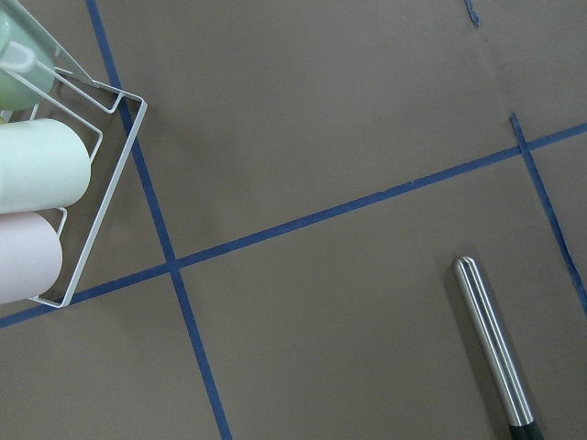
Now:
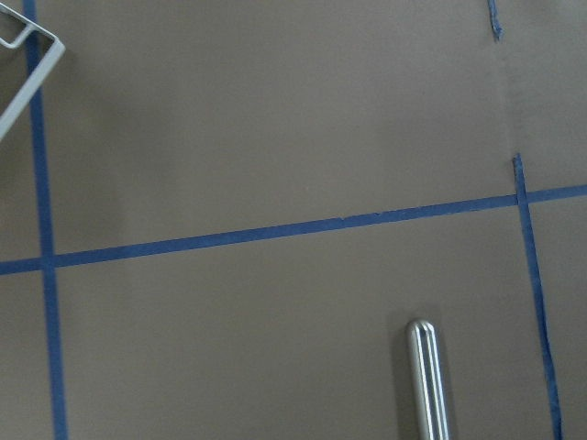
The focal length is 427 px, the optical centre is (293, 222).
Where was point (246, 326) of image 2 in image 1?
[327, 287]
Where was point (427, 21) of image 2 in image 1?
[418, 25]
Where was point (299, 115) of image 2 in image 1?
[334, 118]
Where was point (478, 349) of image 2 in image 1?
[513, 273]
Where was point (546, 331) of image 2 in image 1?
[566, 248]
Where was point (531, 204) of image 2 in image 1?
[532, 151]
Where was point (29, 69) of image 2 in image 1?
[125, 127]
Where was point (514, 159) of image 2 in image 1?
[510, 118]
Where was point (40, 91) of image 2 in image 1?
[137, 141]
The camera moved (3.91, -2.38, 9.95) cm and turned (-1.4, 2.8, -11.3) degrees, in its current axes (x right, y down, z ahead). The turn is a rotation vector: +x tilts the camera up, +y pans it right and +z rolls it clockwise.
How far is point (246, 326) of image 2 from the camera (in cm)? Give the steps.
Same point in image 1: (327, 287)
Lens distortion: small
With the camera's turn undone = (327, 287) rotated by (1.4, -2.8, 11.3) degrees = (294, 280)
Parallax in x = 294 - 246 = 48 px
Pixels from centre = 294 - 293 = 1 px
Depth = (focal length × move right - pixels from centre × move ahead) / parallax = (427 × 3.91 - 1 × 9.95) / 48 = (1669.57 - 9.95) / 48 = 1659.62 / 48 = 34.6 cm
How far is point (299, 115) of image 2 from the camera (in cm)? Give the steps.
Same point in image 1: (334, 118)
Lens distortion: small
With the camera's turn undone = (334, 118) rotated by (1.4, -2.8, 11.3) degrees = (334, 115)
Parallax in x = 334 - 299 = 35 px
Pixels from centre = 334 - 293 = 41 px
Depth = (focal length × move right - pixels from centre × move ahead) / parallax = (427 × 3.91 - 41 × 9.95) / 35 = (1669.57 - 407.95) / 35 = 1261.62 / 35 = 36.0 cm
